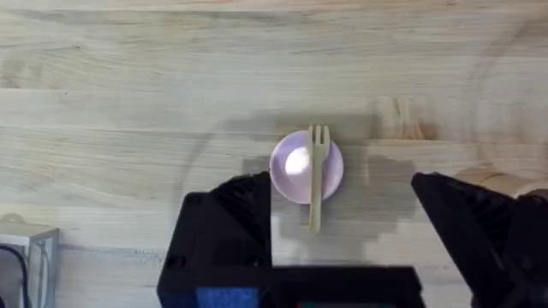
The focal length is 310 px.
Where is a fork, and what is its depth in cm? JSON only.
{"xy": [318, 140], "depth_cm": 33.1}
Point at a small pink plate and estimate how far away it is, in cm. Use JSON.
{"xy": [289, 159], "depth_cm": 34.5}
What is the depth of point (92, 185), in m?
0.366
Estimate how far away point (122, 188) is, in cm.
36.3
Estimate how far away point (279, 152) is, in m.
0.340
